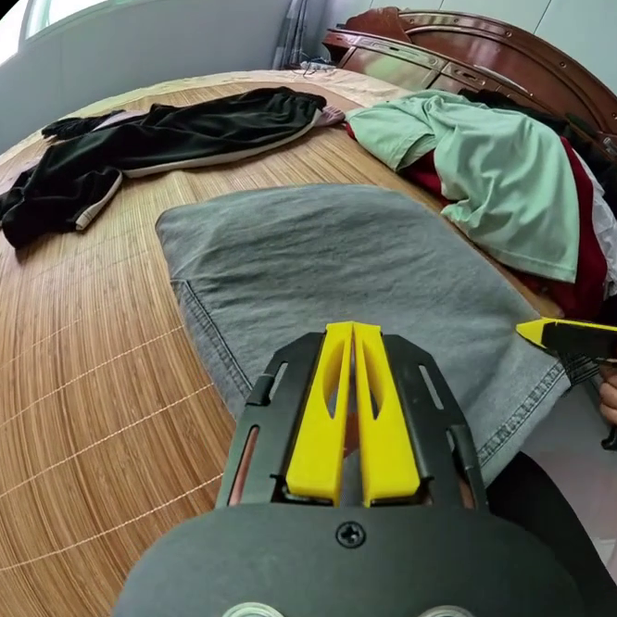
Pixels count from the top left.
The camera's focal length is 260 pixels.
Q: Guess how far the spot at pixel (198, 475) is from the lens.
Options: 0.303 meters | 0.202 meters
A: 0.202 meters
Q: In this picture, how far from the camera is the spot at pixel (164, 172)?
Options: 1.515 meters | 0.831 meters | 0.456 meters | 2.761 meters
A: 0.456 meters
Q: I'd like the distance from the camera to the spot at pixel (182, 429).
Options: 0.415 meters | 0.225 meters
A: 0.225 meters
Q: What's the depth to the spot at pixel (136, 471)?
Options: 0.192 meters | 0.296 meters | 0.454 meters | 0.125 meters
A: 0.192 meters
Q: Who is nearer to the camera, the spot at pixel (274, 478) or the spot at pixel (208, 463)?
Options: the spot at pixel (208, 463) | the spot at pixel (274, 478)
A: the spot at pixel (274, 478)
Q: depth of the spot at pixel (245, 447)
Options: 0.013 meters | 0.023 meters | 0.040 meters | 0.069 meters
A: 0.069 meters
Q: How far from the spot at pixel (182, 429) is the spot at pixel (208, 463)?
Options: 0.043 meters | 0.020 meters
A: 0.043 meters
